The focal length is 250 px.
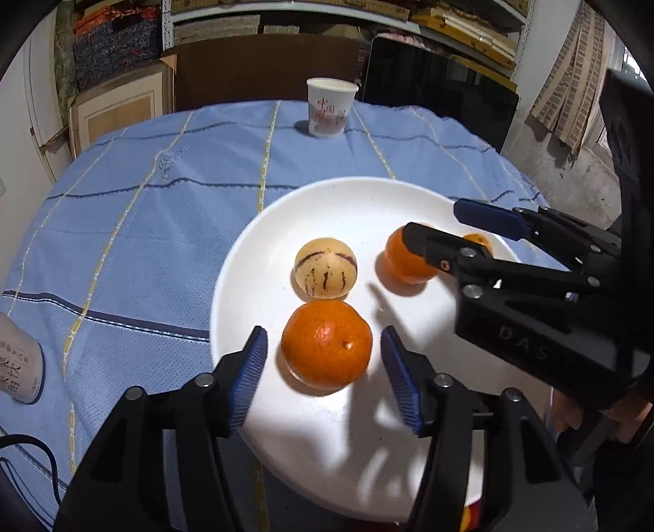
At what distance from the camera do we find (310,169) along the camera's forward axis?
281 millimetres

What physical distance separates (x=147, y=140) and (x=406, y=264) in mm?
430

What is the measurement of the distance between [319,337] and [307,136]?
322 millimetres

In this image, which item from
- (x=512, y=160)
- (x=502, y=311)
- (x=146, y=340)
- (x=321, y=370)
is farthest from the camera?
(x=512, y=160)

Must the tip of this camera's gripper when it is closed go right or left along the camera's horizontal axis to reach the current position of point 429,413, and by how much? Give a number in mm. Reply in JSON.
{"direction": "right", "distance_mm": 33}

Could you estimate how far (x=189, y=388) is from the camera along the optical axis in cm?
6.8

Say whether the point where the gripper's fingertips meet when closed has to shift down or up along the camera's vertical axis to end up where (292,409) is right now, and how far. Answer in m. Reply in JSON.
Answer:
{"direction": "down", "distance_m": 0.041}

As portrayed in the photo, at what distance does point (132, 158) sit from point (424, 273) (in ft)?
1.334

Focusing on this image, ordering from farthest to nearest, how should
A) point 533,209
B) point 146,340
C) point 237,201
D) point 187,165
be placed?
1. point 533,209
2. point 187,165
3. point 237,201
4. point 146,340

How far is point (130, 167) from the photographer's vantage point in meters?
0.253

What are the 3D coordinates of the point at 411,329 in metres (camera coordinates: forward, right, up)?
(0.168, 0.063, -0.042)

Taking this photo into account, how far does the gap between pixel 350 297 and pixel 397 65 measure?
3.892 ft

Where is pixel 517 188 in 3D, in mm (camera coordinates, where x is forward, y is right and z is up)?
(346, 361, 152)

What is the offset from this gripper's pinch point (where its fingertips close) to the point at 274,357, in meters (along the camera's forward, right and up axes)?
(0.008, -0.028, -0.016)

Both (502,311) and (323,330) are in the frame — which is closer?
(502,311)

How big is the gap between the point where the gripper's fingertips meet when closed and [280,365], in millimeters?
33

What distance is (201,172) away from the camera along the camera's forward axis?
0.253 m

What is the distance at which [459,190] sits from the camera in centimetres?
30.3

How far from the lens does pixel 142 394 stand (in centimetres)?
6.0

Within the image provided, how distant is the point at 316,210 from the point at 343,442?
0.540ft

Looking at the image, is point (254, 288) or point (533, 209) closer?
point (254, 288)

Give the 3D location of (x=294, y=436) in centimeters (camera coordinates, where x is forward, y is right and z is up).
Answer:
(10.8, -1.5, -8.5)

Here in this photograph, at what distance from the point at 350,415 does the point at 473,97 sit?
153.3 cm

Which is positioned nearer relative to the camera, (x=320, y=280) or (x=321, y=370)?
(x=321, y=370)

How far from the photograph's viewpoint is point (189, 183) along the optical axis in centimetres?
23.6

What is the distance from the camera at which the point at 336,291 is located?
153 millimetres

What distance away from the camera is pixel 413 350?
0.158 meters
